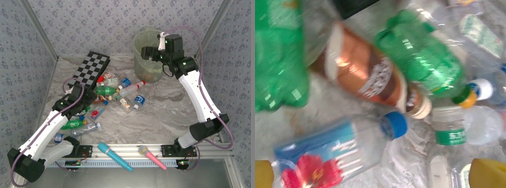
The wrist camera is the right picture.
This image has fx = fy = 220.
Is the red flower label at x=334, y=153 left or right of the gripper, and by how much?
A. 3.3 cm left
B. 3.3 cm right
A
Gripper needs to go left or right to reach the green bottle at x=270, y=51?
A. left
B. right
A
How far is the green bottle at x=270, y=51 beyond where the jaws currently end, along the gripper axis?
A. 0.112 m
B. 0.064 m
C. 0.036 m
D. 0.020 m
A
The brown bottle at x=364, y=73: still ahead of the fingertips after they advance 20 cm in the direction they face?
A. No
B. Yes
A
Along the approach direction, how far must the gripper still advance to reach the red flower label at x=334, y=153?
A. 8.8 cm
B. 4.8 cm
A
